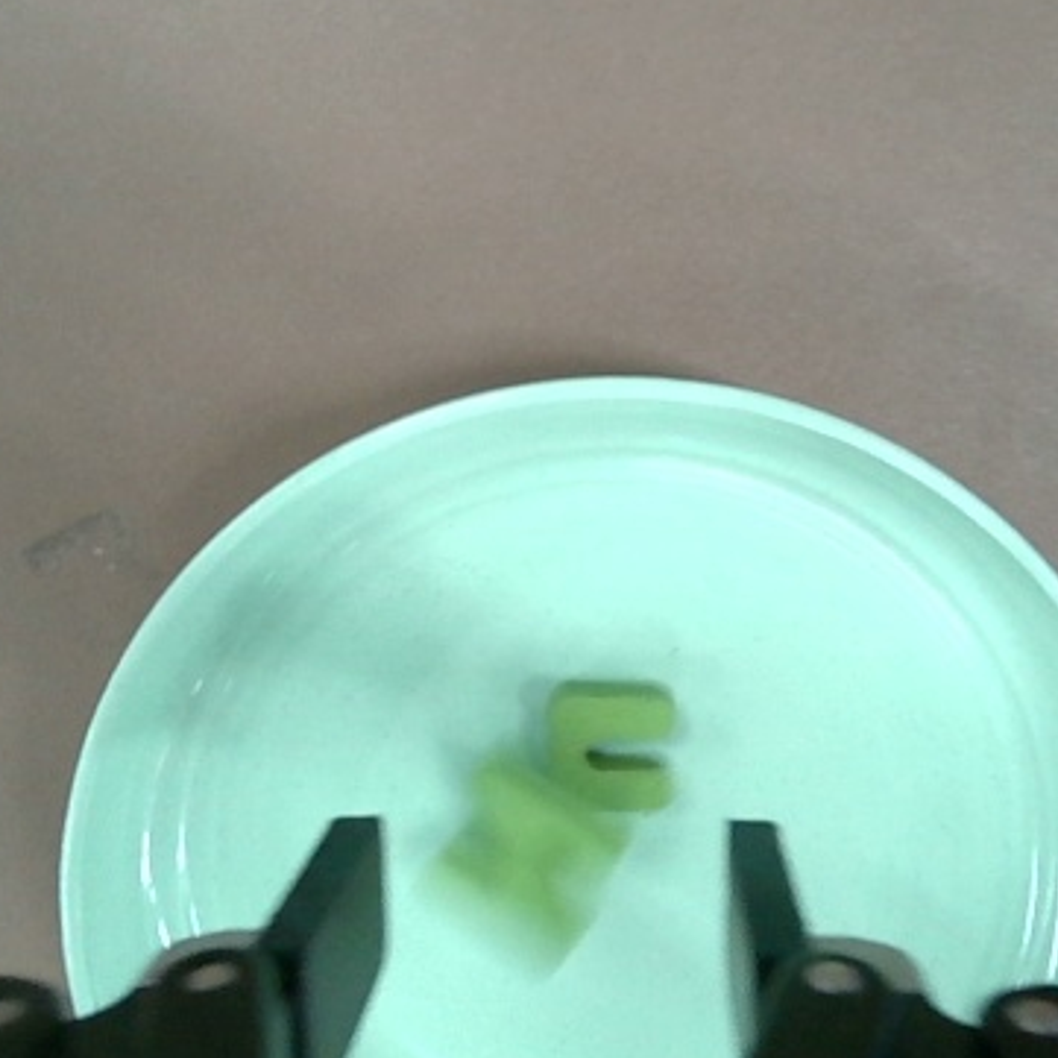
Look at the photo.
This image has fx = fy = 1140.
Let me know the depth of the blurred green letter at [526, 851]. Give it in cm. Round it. Approx. 21 centimetres
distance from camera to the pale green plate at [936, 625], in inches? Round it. Approx. 8 inches
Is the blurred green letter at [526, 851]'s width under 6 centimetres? Yes
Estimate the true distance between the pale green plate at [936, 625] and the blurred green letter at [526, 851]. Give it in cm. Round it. Approx. 9 centimetres
